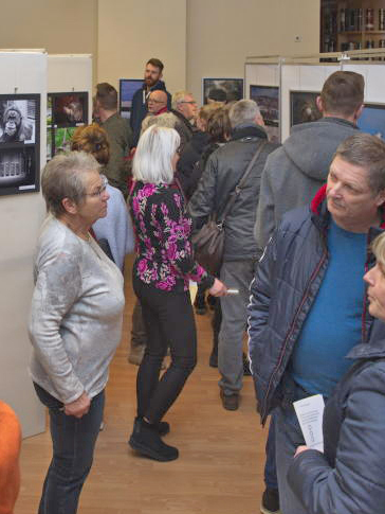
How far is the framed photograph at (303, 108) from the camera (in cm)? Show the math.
Edge pixels: (292, 90), (292, 126)
Actual size ~ 26.2 cm
Size in pixels = 126 - 90 = 36 px
Focal length ~ 920 px
Distance from the camera = focal length * actual size / size in pixels = 920 * 26.2 / 36 = 669.6 cm
